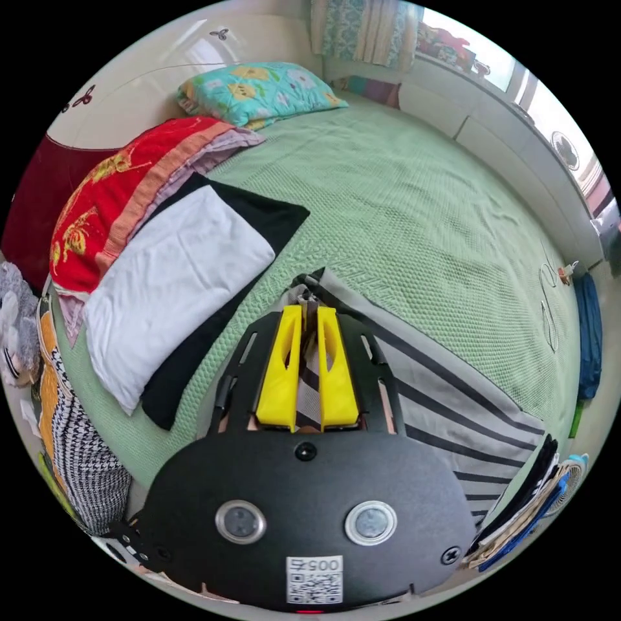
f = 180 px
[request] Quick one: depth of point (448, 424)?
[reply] 5.6 in
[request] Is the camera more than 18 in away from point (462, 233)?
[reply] no
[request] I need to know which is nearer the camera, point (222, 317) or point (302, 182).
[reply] point (222, 317)
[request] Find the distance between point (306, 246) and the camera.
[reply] 7.9 in
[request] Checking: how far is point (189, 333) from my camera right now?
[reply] 5.8 in
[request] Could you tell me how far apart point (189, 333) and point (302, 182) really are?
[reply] 10.4 in
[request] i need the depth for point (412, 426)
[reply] 5.6 in
